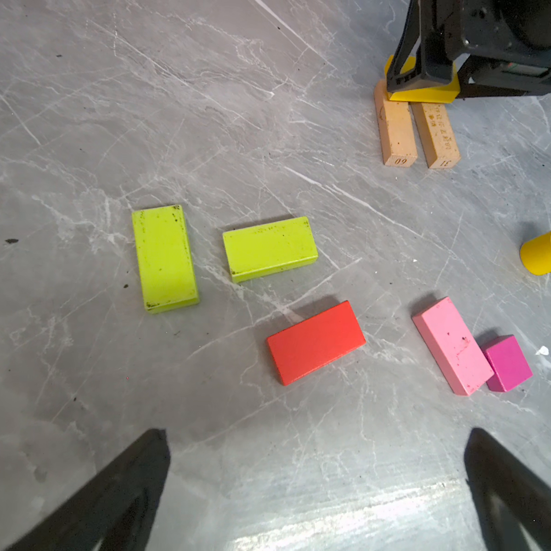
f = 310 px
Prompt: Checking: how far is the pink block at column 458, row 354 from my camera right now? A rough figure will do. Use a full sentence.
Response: In this image, the depth of the pink block at column 458, row 354 is roughly 220 millimeters.

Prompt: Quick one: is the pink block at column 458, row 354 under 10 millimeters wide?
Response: No

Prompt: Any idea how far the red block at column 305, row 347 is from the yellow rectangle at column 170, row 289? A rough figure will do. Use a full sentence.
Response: Going straight from the red block at column 305, row 347 to the yellow rectangle at column 170, row 289 covers 89 millimeters.

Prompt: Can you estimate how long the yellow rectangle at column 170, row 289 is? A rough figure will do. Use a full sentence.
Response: Taking its longest dimension, the yellow rectangle at column 170, row 289 measures about 62 millimeters.

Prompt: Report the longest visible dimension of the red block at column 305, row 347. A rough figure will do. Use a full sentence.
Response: The longest measurement of the red block at column 305, row 347 is around 60 millimeters.

